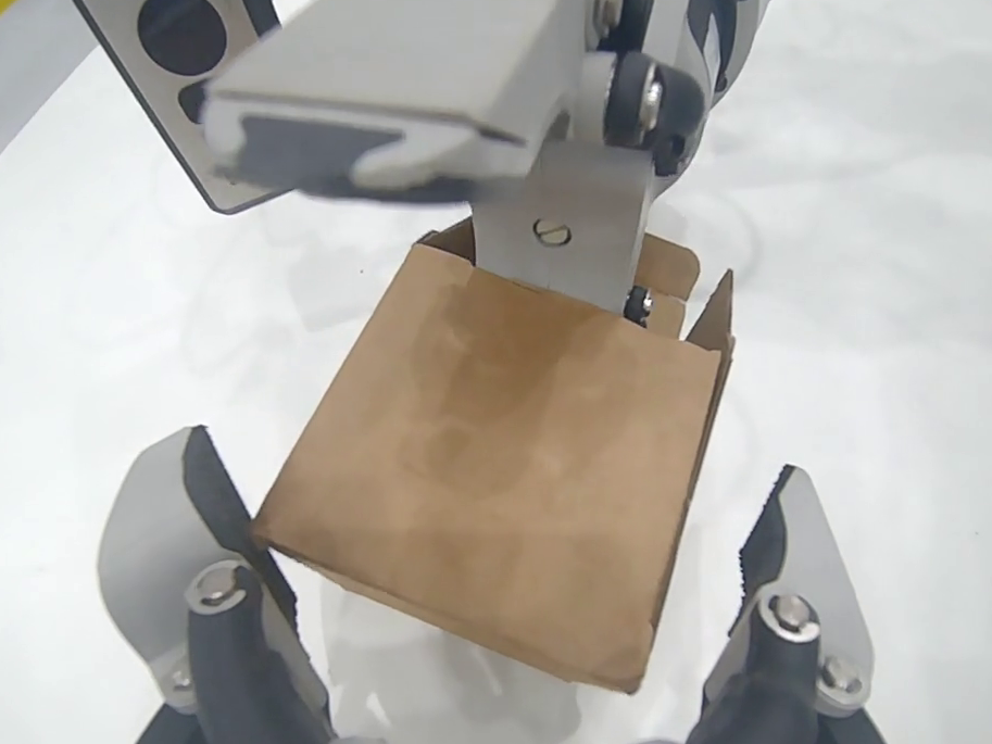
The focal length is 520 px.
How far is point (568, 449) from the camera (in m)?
0.108
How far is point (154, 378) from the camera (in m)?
0.200
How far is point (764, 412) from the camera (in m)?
0.209
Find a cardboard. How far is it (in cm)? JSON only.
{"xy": [492, 469], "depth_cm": 10.5}
